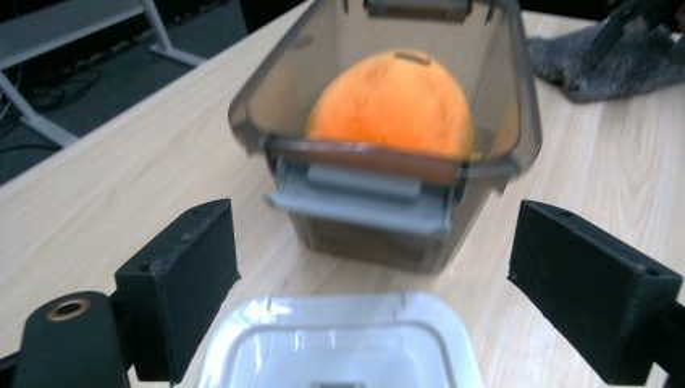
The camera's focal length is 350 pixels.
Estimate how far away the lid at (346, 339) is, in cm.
22.5
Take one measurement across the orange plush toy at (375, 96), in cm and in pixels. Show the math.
Actual span ≈ 10.7 cm
Opposite edges: (325, 89), (469, 109)
Apparent span = √((469 − 325)² + (109 − 89)²) = 145 px
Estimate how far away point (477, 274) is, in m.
0.260
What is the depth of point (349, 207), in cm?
16.9
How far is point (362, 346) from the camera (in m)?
0.229
